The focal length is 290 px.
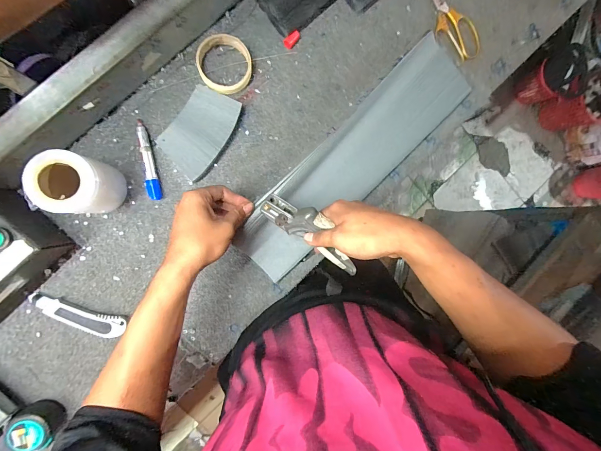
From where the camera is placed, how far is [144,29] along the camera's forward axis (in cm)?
39.1

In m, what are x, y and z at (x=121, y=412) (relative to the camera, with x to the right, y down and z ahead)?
(-0.177, 0.185, 0.289)

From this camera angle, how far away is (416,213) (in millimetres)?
1545

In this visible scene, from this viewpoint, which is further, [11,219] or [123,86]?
[123,86]

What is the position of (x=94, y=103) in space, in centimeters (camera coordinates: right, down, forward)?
(-29.3, -17.4, 41.6)

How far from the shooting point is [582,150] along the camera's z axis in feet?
5.003

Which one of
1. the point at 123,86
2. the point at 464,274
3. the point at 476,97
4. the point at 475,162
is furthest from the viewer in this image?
the point at 475,162

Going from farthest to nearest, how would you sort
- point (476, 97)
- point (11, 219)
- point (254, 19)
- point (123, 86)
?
point (476, 97) → point (254, 19) → point (123, 86) → point (11, 219)

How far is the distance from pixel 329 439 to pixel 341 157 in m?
0.401

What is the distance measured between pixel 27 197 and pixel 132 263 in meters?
0.168

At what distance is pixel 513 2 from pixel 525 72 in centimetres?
114.7

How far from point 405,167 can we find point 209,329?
457mm

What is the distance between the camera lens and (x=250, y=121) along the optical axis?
50.0 cm

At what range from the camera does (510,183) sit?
158.7 centimetres

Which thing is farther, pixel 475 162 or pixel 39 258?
pixel 475 162

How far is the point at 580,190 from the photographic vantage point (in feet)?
5.301

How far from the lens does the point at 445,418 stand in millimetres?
205

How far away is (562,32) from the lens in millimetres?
1317

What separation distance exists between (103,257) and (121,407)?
260mm

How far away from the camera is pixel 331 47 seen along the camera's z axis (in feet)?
1.702

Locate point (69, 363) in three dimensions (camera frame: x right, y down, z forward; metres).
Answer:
(-0.371, 0.222, 0.469)

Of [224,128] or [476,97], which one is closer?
[224,128]

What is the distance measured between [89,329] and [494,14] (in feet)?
3.006
